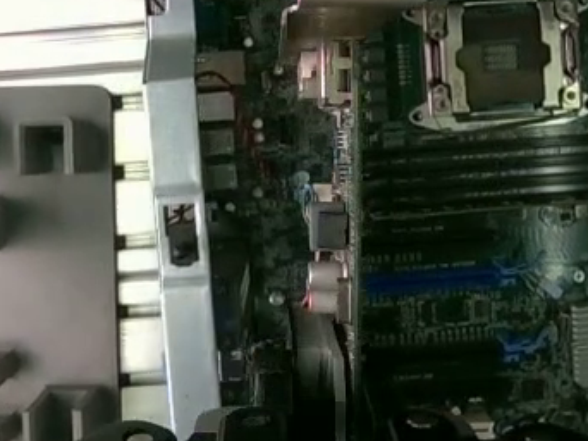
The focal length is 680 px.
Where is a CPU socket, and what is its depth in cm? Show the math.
Position in the image: (499, 45)
Edges: (425, 63), (576, 53)
Span in pixels = √((576 - 425)² + (63 - 53)²) = 151 px
Physical span ≈ 8.1 cm
Depth = focal length × physical span / span in pixels = 680 × 8.1 / 151 = 36.5 cm
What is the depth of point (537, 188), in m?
0.364
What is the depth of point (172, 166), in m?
0.216
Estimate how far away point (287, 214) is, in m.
0.366
